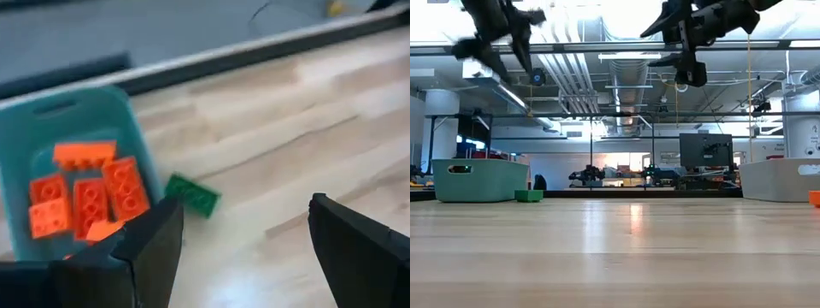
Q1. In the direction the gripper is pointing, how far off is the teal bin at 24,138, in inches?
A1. Looking down the gripper's axis, the fingertips are behind the teal bin at 24,138 by 7.6 inches.

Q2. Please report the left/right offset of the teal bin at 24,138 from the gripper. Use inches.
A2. The left/right displacement of the teal bin at 24,138 relative to the tool tip is 9.0 inches to the left.

